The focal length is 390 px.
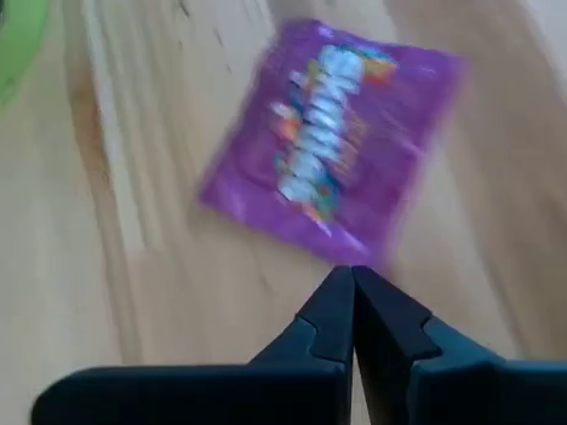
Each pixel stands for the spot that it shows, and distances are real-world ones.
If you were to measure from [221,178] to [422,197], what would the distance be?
0.08 metres

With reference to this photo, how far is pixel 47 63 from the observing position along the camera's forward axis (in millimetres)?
203

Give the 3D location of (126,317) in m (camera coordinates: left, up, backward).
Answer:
(0.062, -0.042, -0.163)

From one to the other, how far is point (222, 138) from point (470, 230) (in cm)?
10.1

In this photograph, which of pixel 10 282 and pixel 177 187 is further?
pixel 10 282

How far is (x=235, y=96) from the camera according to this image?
0.16 m

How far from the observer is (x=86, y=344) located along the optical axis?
0.17 m

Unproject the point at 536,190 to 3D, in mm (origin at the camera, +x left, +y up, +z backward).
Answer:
(-82, 7, -119)

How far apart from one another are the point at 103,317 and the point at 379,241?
117mm

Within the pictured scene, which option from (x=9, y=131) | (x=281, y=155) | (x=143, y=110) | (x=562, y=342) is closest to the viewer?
(x=562, y=342)

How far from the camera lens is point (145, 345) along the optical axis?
6.23 inches

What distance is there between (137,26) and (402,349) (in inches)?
7.40

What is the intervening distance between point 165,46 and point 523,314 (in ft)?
0.58

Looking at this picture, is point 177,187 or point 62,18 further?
point 62,18

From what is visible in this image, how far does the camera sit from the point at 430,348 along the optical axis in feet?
0.20

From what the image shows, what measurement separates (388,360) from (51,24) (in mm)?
227

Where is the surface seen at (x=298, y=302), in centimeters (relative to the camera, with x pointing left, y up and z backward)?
(-0.6, -3.2, -14.0)

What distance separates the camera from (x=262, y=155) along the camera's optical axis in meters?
0.15

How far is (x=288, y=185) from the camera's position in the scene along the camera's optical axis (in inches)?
5.84

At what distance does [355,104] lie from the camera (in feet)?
0.47

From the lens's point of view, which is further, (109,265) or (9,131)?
(9,131)

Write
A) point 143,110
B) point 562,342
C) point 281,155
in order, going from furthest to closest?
point 143,110 > point 281,155 > point 562,342

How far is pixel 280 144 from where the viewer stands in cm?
15.2
